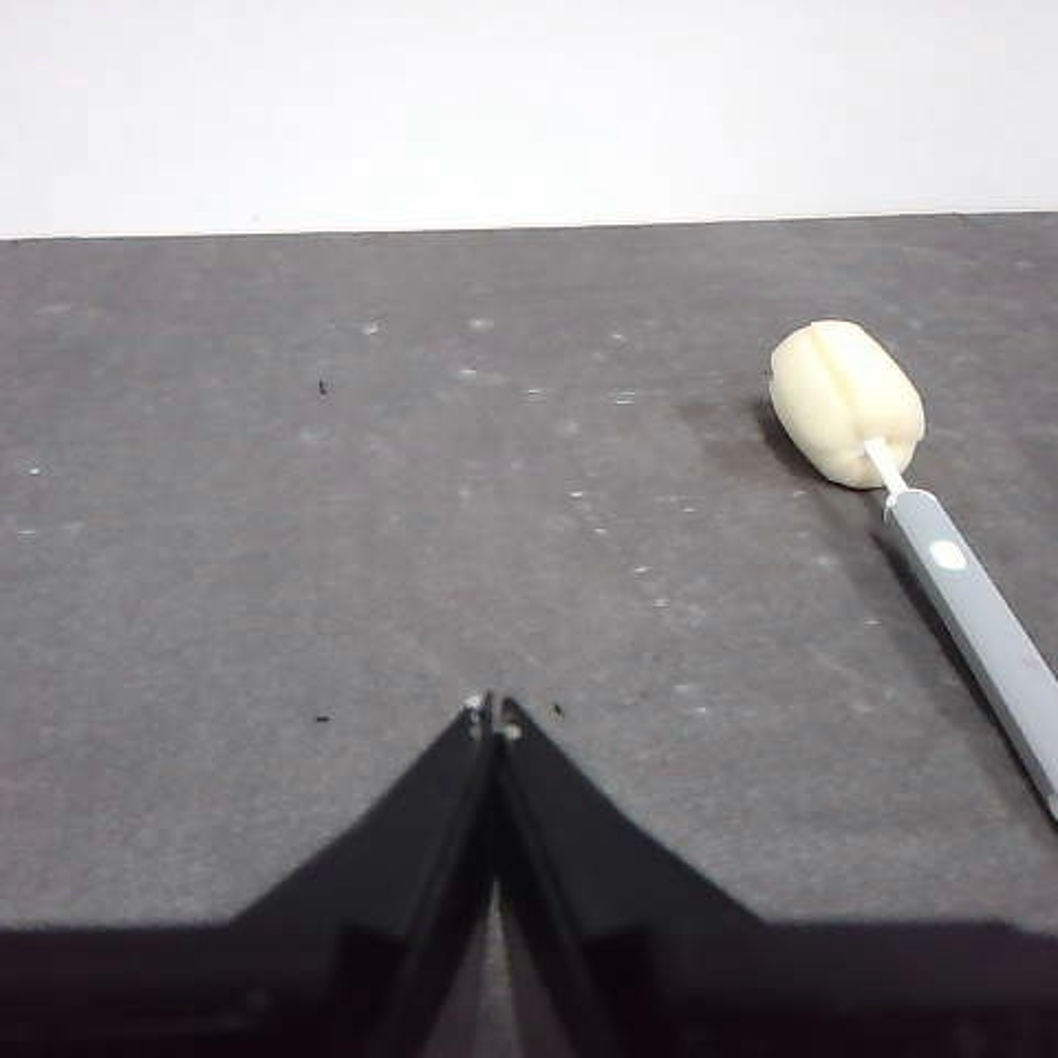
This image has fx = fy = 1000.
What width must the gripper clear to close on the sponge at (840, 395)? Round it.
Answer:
around 5 cm
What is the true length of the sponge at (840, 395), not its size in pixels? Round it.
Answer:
around 8 cm
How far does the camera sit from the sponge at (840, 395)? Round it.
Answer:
around 41 cm
